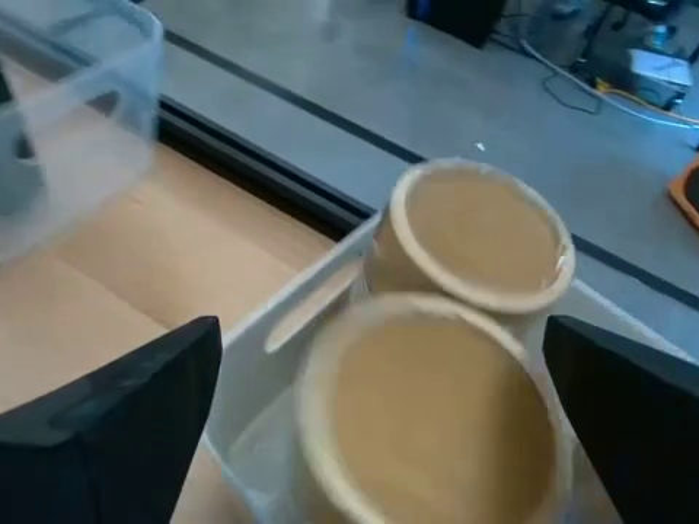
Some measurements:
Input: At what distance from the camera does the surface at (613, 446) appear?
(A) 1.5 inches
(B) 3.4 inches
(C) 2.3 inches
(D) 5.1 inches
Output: B
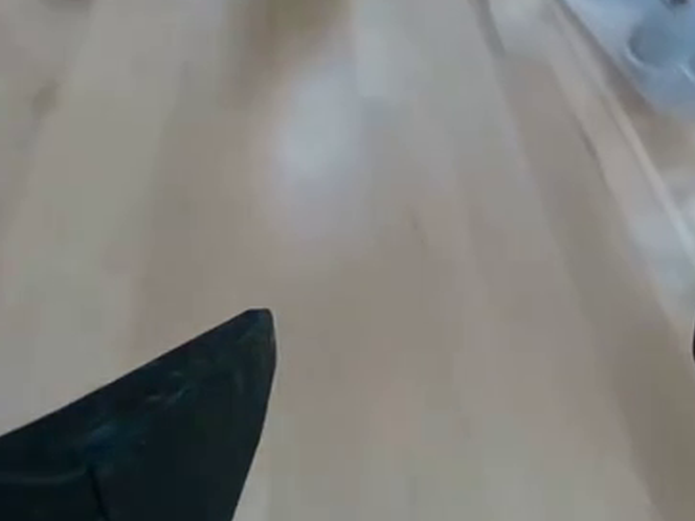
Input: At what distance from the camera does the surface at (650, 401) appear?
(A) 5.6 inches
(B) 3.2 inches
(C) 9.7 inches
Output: C
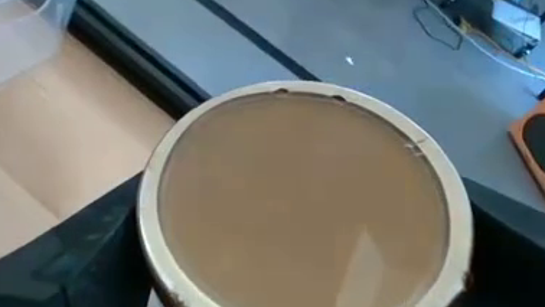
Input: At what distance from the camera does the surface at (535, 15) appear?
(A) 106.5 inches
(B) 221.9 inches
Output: A
